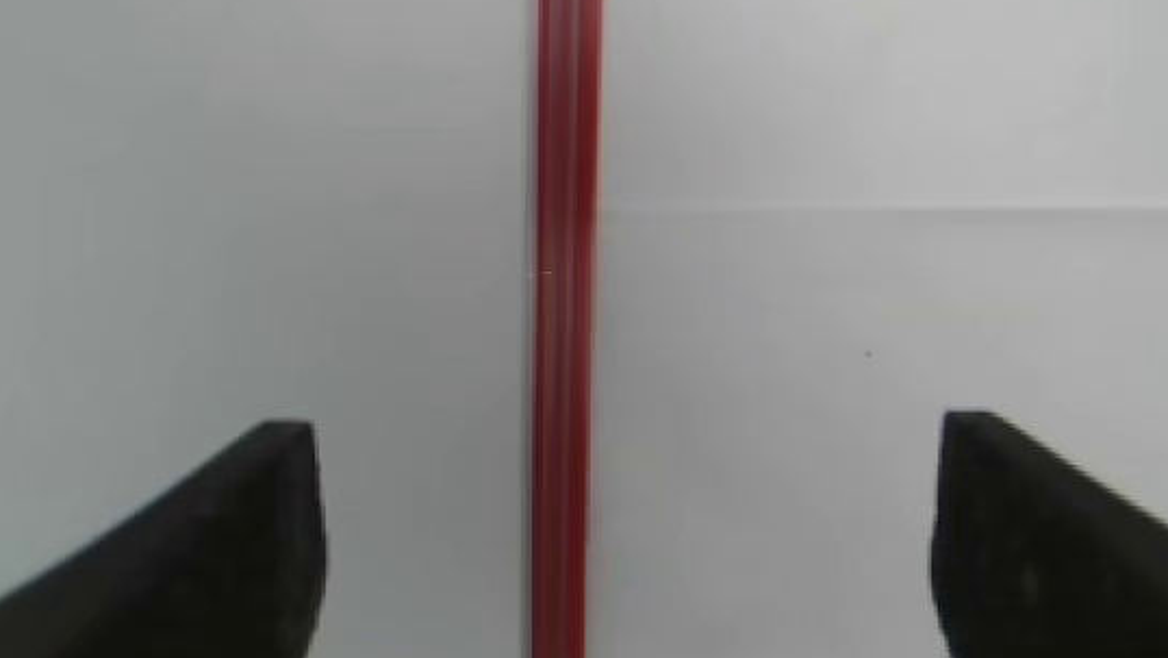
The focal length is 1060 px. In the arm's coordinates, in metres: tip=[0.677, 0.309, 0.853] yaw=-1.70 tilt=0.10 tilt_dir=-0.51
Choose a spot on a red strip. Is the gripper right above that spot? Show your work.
Red strip: at (563, 298)
Spot straight below the gripper: (609, 289)
Offset right in the picture: about -0.008 m
Offset up in the picture: about -0.001 m
Picture right, in the arm's axes = (cos(yaw), sin(yaw)) = (cos(-1.70), sin(-1.70)) = (-0.129, -0.992)
Picture up, in the arm's axes = (-sin(yaw), cos(yaw)) = (0.992, -0.129)
Move = offset right * picture right + offset up * picture up = -0.008 * (-0.129, -0.992) + (-0.001) * (0.992, -0.129) = (0.000, 0.008) m
Target = tip + move = (0.677, 0.309) + (0.000, 0.008) = (0.677, 0.317) m
Length of the move = sqrt(0.000^2 + 0.008^2) = 0.008 m
Lined up (within 0.02 m)? 0.008 < 0.02, so yes
